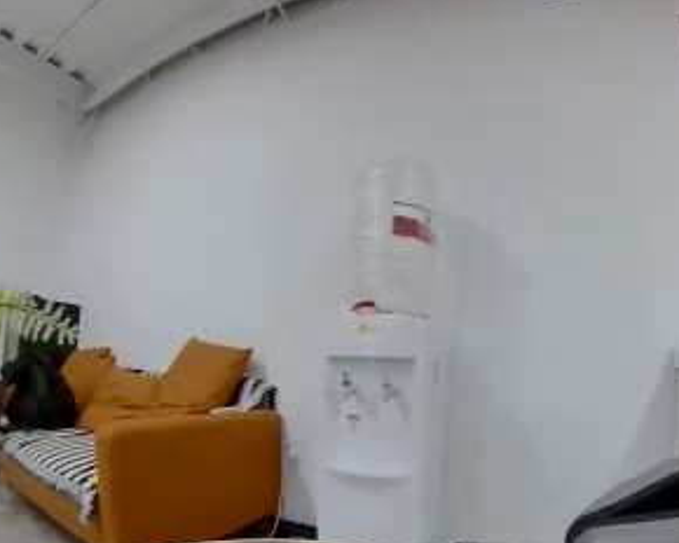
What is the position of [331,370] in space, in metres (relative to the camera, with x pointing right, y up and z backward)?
(-0.029, -0.260, -0.932)

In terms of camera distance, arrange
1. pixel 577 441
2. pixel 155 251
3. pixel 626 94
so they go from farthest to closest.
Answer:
1. pixel 155 251
2. pixel 626 94
3. pixel 577 441

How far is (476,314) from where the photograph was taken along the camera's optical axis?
1.098m

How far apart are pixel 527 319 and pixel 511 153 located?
628mm

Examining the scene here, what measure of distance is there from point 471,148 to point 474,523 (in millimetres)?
1356

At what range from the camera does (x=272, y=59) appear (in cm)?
206.7

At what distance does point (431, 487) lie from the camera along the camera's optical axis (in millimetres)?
814

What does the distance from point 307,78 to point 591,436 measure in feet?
6.693

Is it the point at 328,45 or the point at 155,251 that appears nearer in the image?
the point at 328,45

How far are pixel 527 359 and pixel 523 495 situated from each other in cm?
45.3

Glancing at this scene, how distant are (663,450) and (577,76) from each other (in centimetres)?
145.3

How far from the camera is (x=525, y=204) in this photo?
44.38 inches

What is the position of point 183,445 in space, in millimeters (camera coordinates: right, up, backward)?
(-478, -473, -961)

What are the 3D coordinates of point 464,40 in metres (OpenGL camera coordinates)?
(0.486, 1.071, -1.477)

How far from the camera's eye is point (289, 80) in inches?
75.54

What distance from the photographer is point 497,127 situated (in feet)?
4.155

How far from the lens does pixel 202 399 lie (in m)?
1.303

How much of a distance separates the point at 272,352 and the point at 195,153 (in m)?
1.332

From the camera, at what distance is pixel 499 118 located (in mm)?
1275

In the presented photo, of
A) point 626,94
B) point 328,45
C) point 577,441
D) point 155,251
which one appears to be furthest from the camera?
point 155,251

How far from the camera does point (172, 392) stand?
54.78 inches

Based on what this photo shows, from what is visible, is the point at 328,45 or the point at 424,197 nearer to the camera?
the point at 424,197

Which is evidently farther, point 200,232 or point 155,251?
point 155,251
